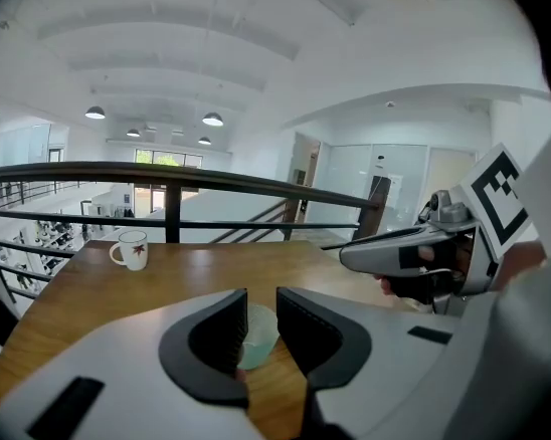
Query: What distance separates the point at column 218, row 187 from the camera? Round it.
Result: 0.6 metres
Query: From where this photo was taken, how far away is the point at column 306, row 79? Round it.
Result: 2.1 metres
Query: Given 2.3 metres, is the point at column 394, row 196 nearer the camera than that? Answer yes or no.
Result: no
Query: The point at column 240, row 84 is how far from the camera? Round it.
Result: 2.9 metres
